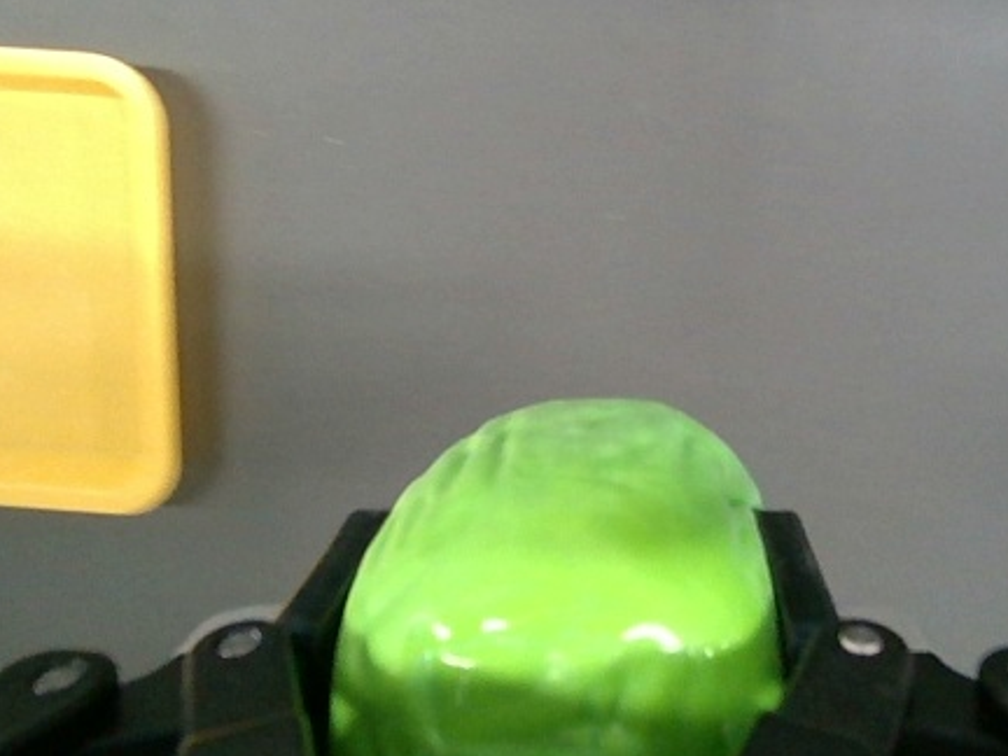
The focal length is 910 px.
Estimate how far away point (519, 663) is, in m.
0.127
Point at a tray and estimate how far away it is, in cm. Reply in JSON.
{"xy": [5, 269], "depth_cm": 52.6}
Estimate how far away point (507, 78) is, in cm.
49.7
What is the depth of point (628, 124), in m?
0.500
